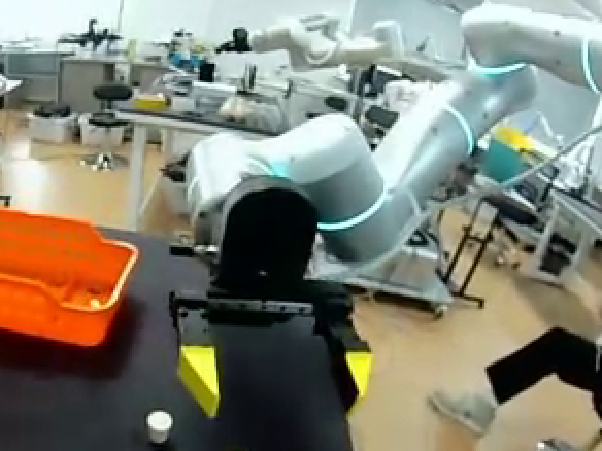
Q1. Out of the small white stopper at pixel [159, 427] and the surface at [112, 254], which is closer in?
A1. the small white stopper at pixel [159, 427]

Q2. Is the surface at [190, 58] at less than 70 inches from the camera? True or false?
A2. false

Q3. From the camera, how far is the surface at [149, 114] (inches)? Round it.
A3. 63 inches

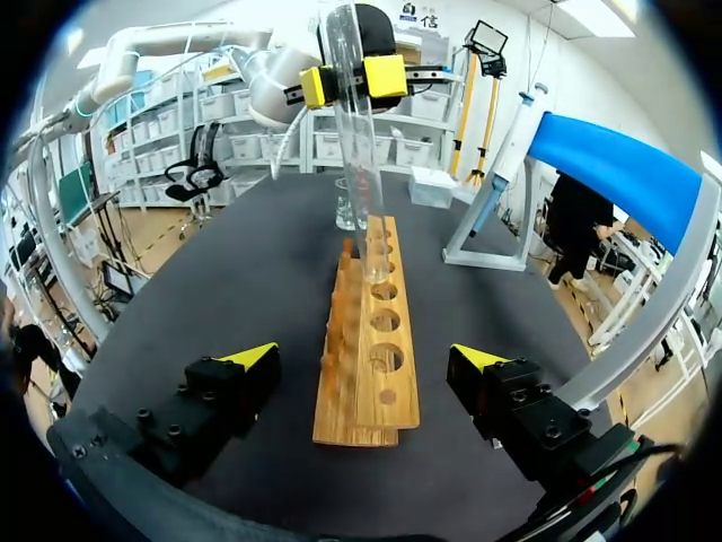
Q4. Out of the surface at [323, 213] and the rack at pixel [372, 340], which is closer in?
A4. the rack at pixel [372, 340]

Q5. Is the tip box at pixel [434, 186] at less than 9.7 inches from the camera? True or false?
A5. false

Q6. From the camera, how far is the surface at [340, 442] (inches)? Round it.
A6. 6 inches

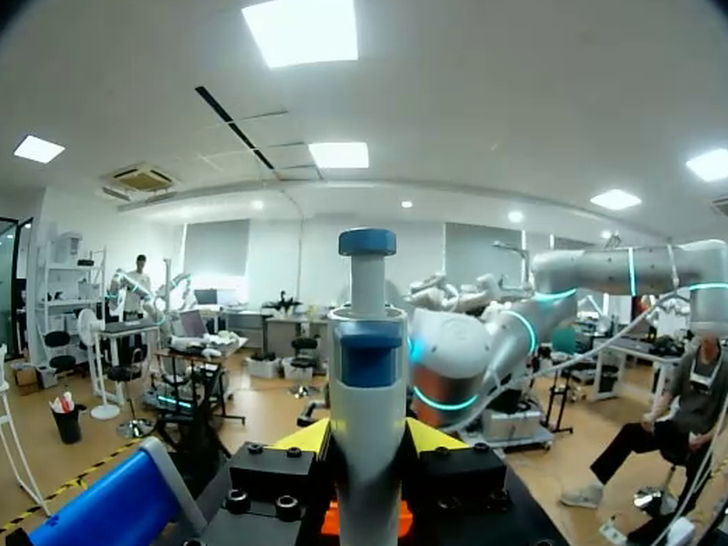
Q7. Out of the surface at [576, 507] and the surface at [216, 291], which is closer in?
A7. the surface at [576, 507]

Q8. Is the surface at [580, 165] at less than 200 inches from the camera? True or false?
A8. true

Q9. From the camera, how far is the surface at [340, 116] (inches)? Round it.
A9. 90 inches

